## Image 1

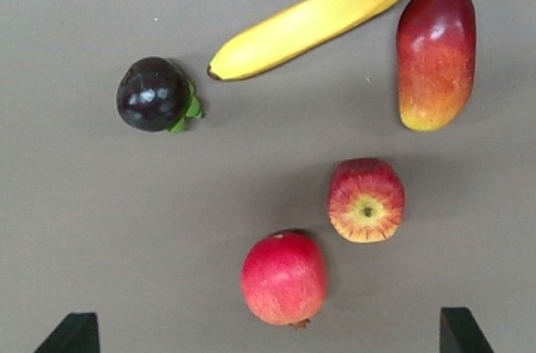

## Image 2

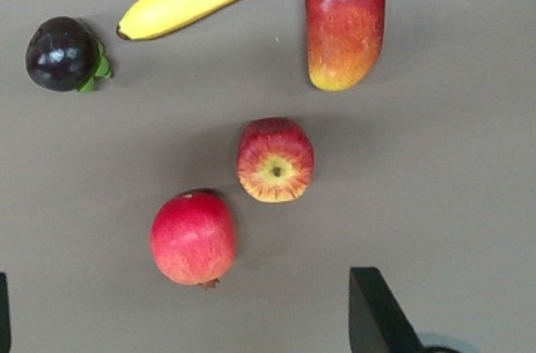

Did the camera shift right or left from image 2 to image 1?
left
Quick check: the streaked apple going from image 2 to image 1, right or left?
right
